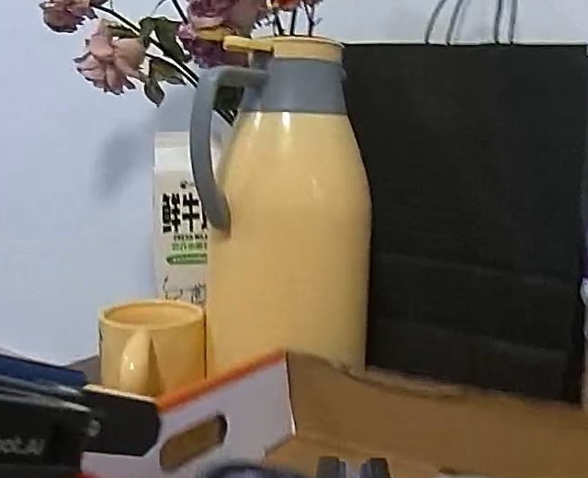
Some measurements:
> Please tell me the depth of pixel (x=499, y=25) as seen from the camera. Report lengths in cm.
66.7 cm
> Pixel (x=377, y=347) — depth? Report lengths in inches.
25.8 in
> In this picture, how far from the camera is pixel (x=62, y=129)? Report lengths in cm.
105.0 cm
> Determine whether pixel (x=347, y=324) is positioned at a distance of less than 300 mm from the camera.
nope
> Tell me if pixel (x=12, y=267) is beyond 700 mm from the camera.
yep
